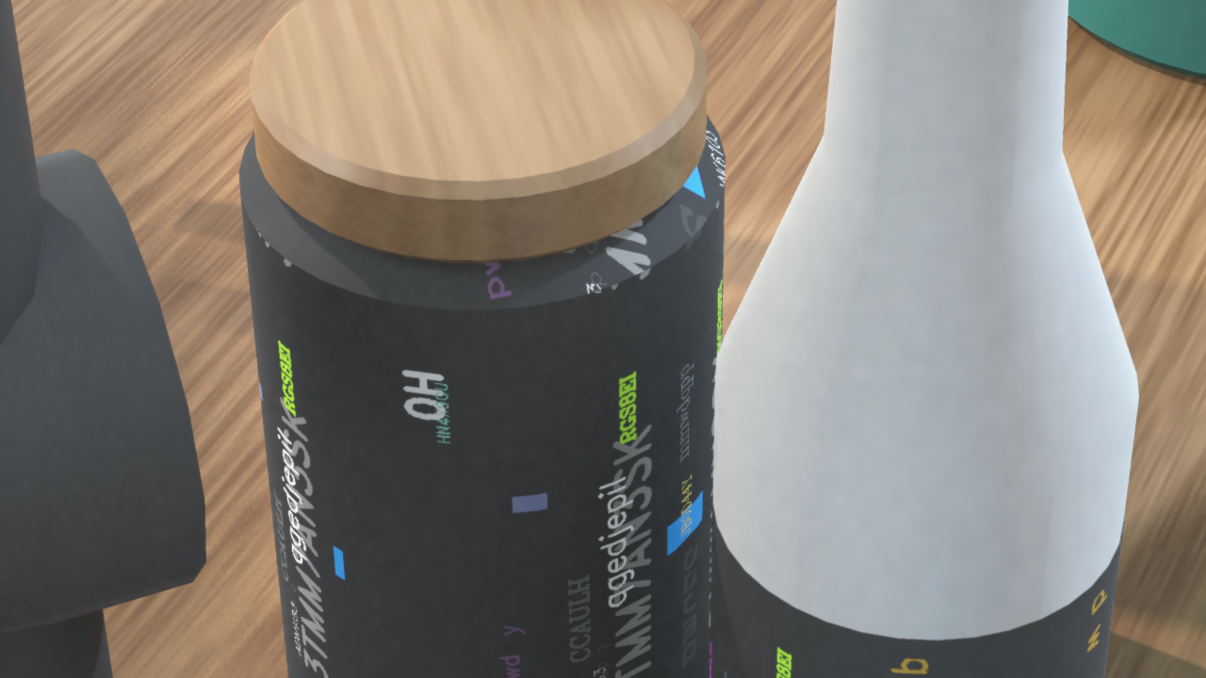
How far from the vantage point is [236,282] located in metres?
0.686

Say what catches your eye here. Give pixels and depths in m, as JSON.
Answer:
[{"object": "jar", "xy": [487, 335], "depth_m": 0.462}]

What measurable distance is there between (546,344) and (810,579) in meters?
0.064

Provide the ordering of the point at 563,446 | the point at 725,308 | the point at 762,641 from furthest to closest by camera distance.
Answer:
the point at 725,308 > the point at 563,446 > the point at 762,641

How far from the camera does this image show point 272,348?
48.8cm

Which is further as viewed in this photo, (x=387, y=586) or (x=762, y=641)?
(x=387, y=586)

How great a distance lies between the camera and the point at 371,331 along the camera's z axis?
0.466 metres

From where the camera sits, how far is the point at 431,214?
17.81 inches

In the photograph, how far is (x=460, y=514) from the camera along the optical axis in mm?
484

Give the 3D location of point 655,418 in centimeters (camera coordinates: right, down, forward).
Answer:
(0.8, 1.3, 48.6)

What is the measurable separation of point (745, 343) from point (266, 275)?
9.1cm

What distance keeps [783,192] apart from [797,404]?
0.302 meters

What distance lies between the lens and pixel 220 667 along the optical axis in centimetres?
58.7

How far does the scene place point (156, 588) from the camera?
0.428 metres

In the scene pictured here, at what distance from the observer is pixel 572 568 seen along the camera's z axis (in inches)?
19.44

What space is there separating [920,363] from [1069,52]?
371 millimetres

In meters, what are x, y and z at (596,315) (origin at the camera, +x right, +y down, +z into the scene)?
(-0.001, -0.004, 0.465)

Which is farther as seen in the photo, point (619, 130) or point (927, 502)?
point (619, 130)
